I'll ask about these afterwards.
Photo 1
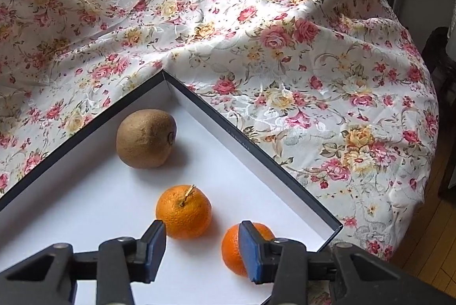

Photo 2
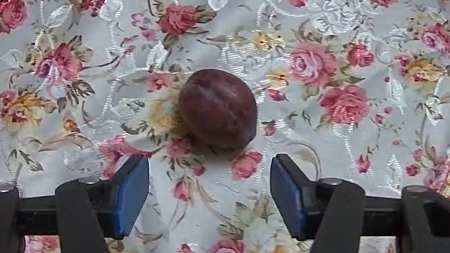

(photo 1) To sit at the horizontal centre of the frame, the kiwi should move right.
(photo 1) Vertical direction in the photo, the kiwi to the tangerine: down.
